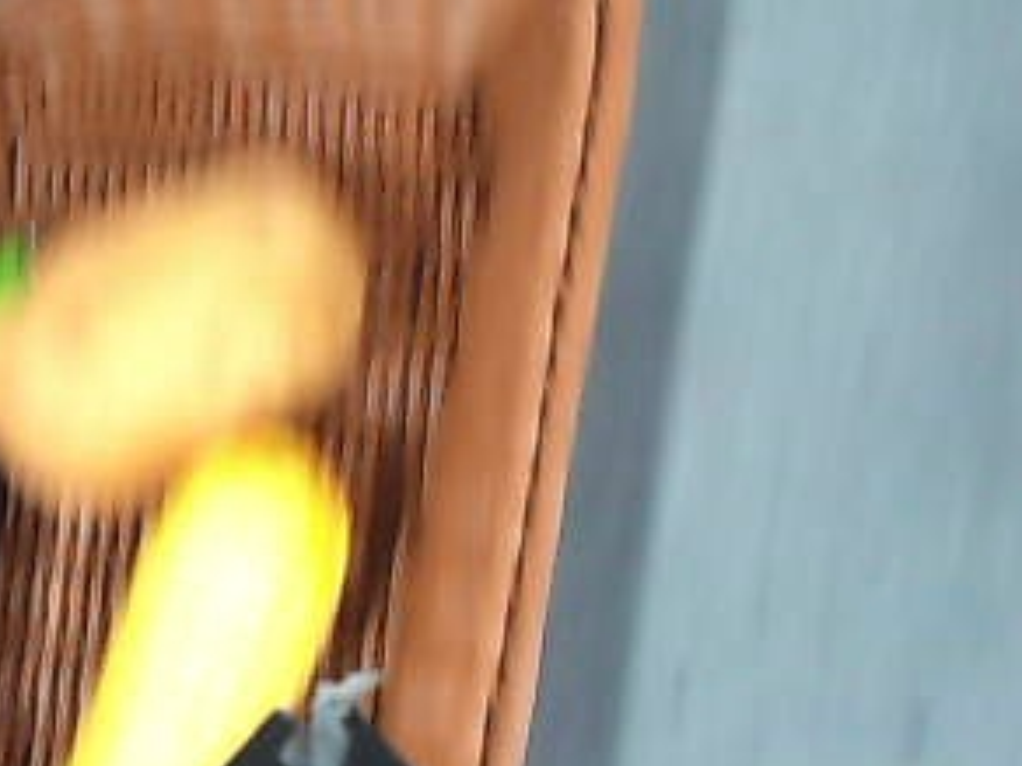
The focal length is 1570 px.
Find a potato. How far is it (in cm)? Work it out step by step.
Position in the image: (190, 313)
Edge pixels: (99, 213), (224, 432)
Span in the image = √((224 − 99)² + (432 − 213)²) = 252 px
Real span ≈ 5.6 cm
Depth = focal length × real span / span in the image = 1570 × 5.6 / 252 = 34.9 cm
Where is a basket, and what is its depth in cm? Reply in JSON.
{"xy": [50, 8], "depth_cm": 41.0}
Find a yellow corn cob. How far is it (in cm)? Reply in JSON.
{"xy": [239, 575], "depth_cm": 33.5}
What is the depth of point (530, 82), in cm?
37.0
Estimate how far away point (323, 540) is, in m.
0.342
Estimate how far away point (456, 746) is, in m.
0.318
